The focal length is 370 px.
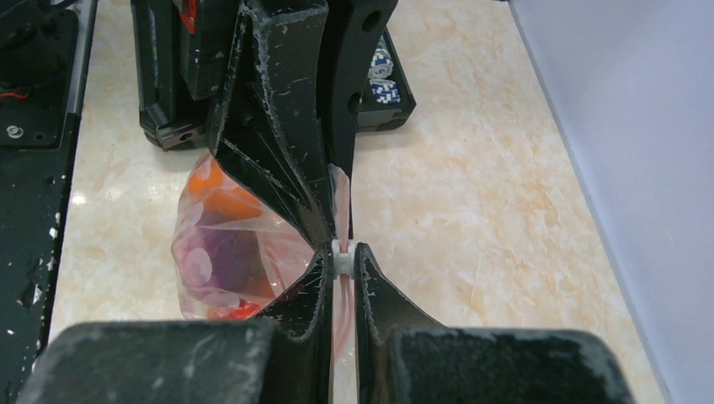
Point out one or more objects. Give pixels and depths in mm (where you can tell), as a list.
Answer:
- tiny white slider (340, 259): 129 mm
- glossy toy fruits (223, 202)

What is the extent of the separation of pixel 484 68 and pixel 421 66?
0.12 metres

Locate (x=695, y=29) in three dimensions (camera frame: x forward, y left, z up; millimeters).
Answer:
(462, -434, 224)

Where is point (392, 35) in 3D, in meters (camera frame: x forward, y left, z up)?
(0.605, -0.059, 0.282)

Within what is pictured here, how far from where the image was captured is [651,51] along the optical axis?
0.51m

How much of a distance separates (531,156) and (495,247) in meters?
0.18

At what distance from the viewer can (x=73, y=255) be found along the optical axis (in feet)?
1.20

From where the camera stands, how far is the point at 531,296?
0.49 metres

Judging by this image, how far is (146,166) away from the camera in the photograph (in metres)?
0.42

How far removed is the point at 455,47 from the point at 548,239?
360 mm

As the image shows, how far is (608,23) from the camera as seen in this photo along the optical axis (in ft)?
1.86

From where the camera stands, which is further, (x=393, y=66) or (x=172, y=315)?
(x=393, y=66)

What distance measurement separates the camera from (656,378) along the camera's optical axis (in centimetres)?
49.3

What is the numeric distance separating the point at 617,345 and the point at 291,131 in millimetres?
572

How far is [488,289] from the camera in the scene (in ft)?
1.55

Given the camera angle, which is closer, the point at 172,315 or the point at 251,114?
the point at 251,114

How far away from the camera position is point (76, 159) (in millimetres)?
402
